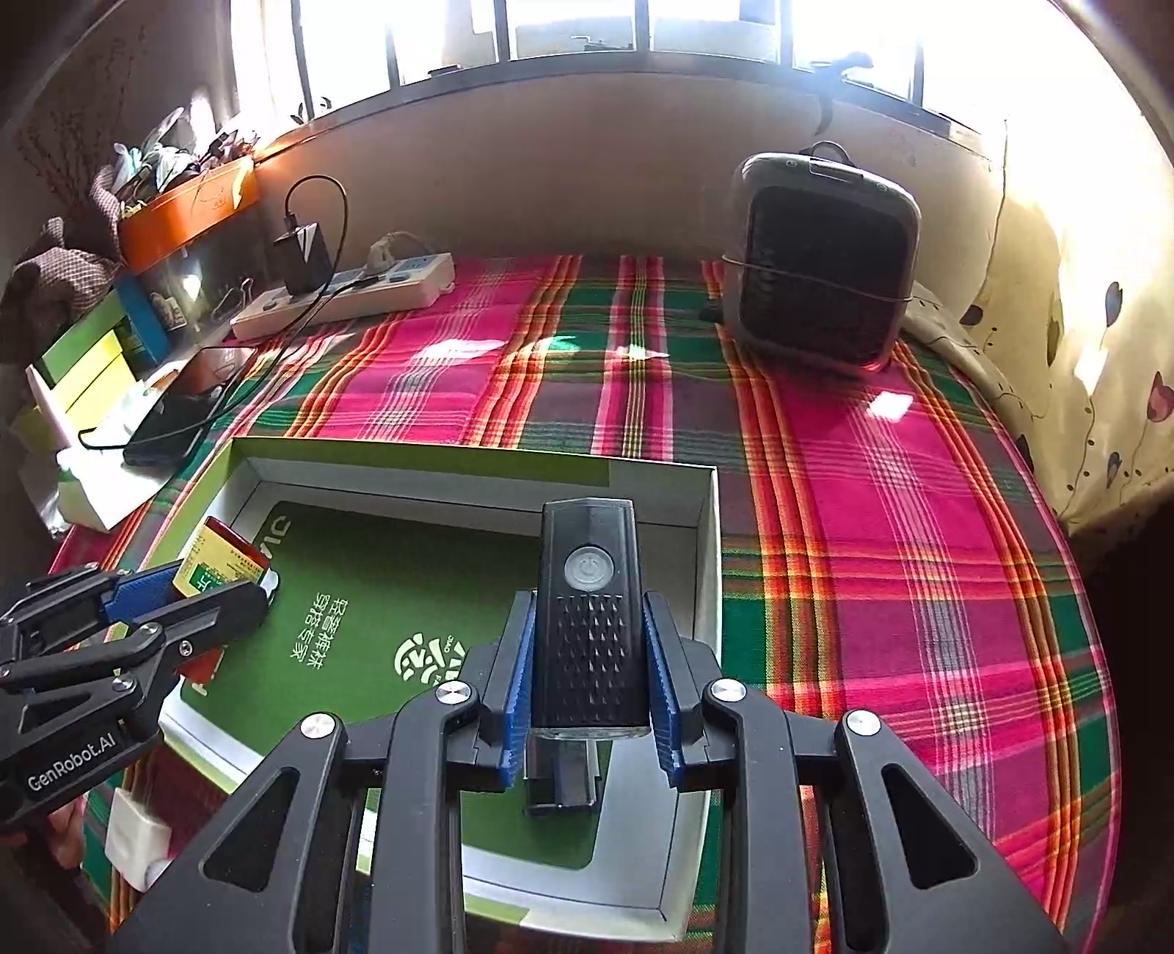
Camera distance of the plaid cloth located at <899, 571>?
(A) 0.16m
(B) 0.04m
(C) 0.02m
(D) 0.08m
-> (A)
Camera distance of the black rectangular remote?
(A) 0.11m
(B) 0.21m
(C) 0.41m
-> (A)
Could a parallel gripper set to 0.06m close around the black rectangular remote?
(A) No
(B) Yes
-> (B)
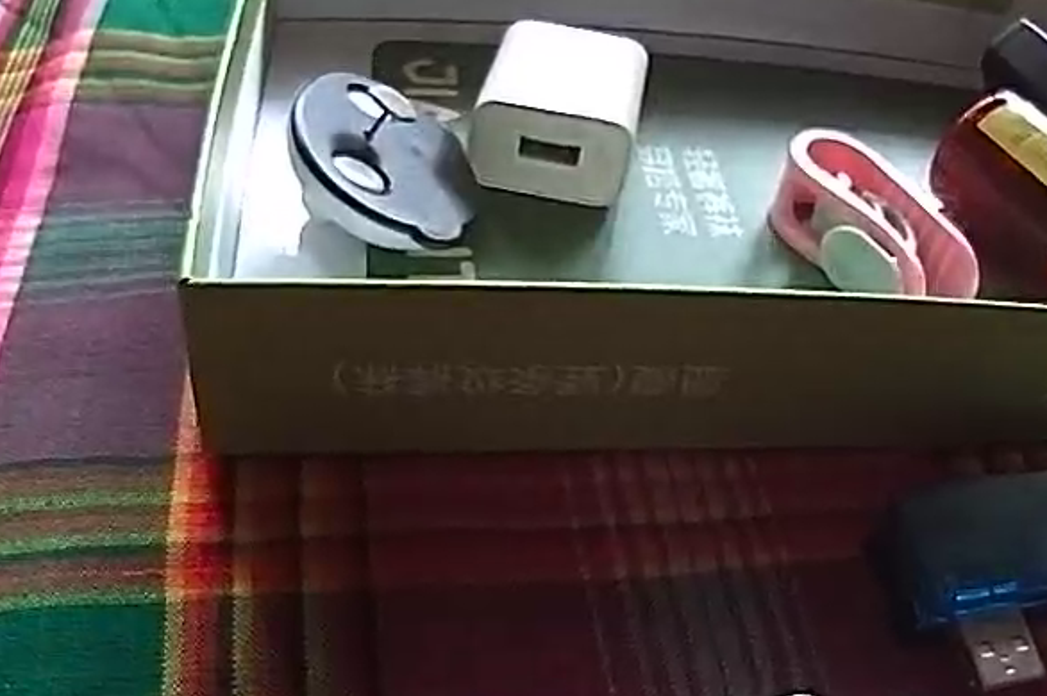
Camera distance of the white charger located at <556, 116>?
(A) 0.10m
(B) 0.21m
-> (B)
